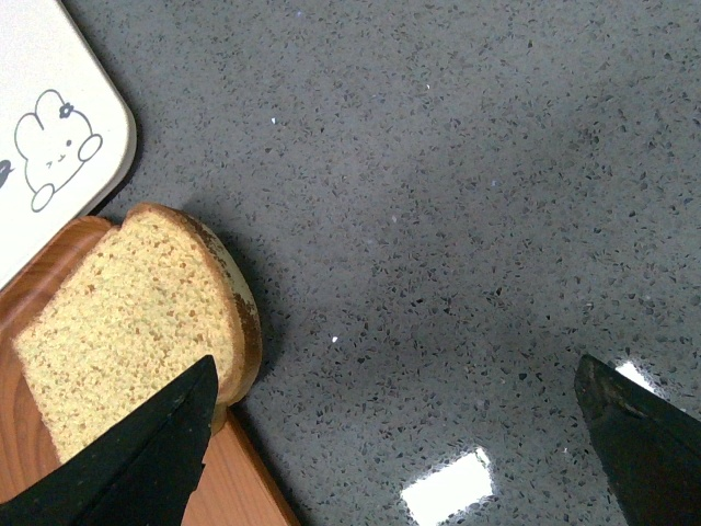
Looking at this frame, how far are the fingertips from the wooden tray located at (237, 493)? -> 5.8 inches
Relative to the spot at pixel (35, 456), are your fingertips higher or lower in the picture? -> higher
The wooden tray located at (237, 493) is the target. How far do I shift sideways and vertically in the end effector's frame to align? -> left by 2.4 inches, down by 4.9 inches
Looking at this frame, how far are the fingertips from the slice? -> 5.2 inches
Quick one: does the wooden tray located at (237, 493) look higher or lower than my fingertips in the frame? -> lower
